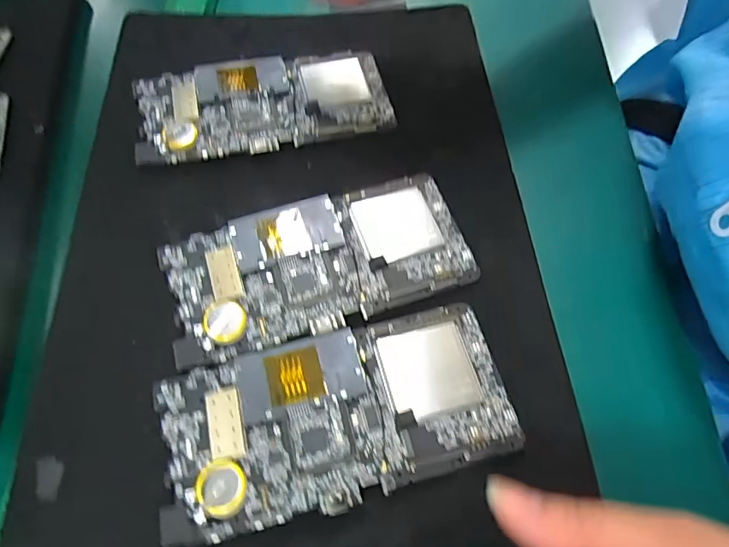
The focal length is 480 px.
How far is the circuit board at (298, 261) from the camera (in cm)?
25.0
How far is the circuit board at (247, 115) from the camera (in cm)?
30.0
